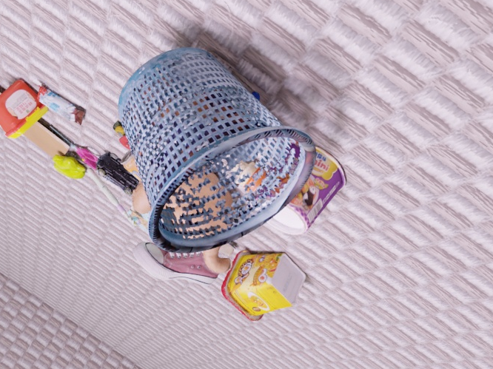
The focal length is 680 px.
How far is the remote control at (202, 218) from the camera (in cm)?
122.1
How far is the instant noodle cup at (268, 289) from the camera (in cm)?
129.8
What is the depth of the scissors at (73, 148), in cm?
137.3
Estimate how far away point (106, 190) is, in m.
1.365
